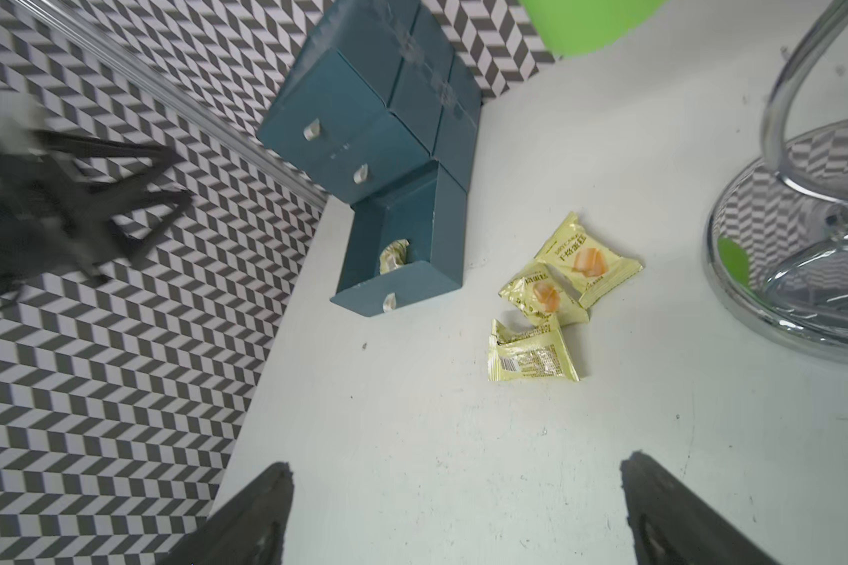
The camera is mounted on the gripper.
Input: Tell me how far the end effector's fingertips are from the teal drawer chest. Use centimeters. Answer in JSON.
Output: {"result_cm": 39.0}
